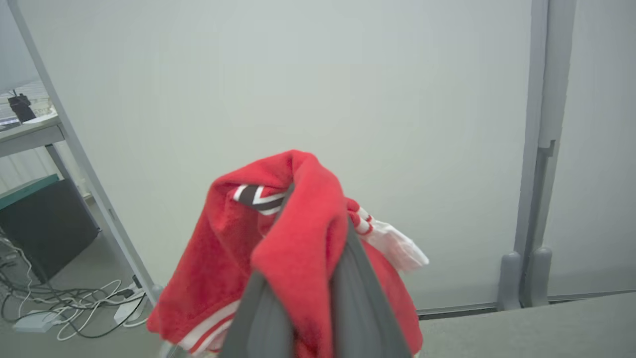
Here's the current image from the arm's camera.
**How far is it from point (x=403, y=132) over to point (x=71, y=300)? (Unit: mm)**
roughly 1584 mm

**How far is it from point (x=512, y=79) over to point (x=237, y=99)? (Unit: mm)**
roughly 508 mm

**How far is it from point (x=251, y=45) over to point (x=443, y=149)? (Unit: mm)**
roughly 418 mm

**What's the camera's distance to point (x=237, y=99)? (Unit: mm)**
roughly 478 mm

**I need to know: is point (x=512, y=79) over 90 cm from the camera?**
no

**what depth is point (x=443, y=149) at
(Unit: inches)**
roughly 19 in

